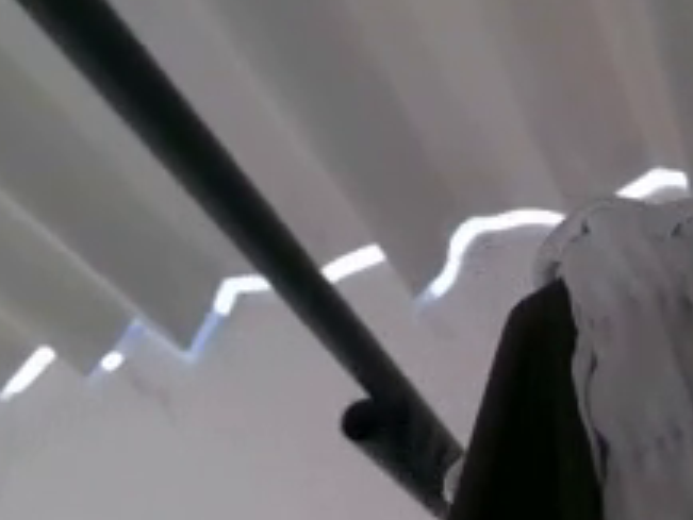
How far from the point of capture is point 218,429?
59.84 inches

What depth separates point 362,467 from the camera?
138.1 centimetres

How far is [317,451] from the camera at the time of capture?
142.6 centimetres

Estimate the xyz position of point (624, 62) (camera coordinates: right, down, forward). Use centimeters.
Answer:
(33.2, -23.5, 120.8)

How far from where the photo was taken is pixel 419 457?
56.1 centimetres

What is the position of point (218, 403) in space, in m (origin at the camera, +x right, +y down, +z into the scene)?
(-0.179, 0.213, 1.545)

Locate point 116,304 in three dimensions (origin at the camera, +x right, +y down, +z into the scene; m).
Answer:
(-0.333, 0.070, 1.605)

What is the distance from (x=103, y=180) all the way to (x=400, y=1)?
0.486m

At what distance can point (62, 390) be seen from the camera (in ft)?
5.518

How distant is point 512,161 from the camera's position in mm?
1384

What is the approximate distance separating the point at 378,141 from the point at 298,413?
40.6 cm

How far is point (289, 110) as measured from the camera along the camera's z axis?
1.235 metres

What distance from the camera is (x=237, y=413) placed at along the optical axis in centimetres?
151.8

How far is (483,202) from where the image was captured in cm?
146.3

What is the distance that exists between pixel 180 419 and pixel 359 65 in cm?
61.0
